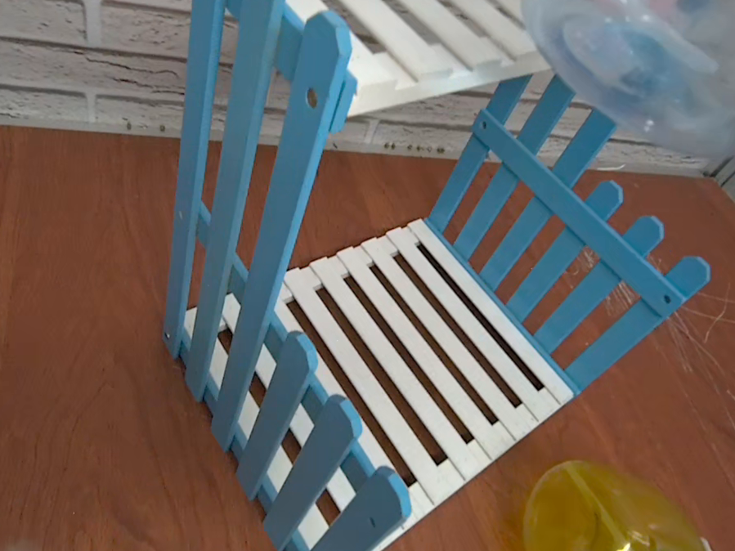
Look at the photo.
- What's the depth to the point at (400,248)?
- 55.3 centimeters
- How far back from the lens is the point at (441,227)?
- 57.9 centimeters
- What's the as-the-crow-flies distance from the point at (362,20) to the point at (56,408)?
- 31.3 centimeters
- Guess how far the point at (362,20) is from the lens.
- 22.3 centimeters
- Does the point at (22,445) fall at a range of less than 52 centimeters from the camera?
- yes
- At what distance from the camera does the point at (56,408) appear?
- 36.3 centimeters
